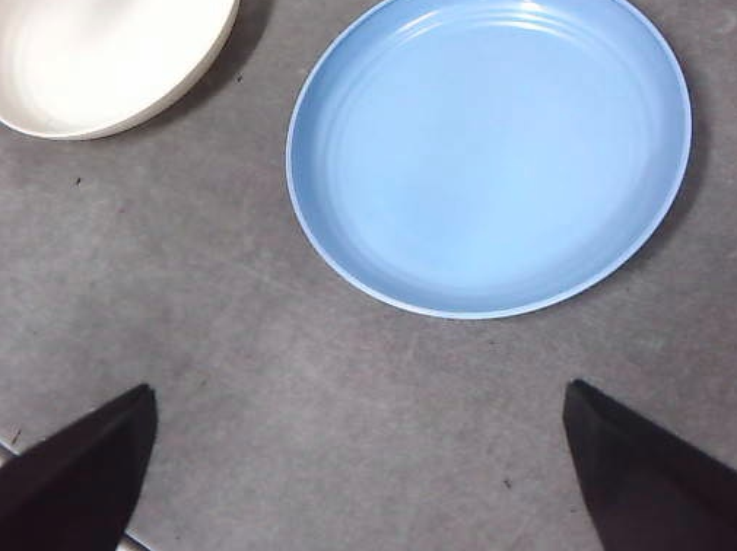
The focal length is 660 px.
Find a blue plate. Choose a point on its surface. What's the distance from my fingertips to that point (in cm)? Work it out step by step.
Where the fingertips would meet: pixel (365, 403), depth ≈ 12.3 cm
Blue plate: pixel (488, 139), depth ≈ 35.1 cm
Ahead = object depth - fingertip depth = 35.1 - 12.3 = 22.8 cm
Right of the fingertips ≈ 6.7 cm
Down from the fingertips ≈ -8.7 cm
Straight-line distance = sqrt(ahead^2 + right^2 + down^2) = sqrt(22.8^2 + 6.7^2 + (-8.7)^2) = 25.3 cm
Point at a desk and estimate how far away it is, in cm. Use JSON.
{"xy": [321, 392], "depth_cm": 32.9}
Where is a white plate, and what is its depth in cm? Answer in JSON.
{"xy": [108, 15], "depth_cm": 46.4}
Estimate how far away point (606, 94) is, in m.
0.34
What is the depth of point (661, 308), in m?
0.30
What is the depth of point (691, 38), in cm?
34.5
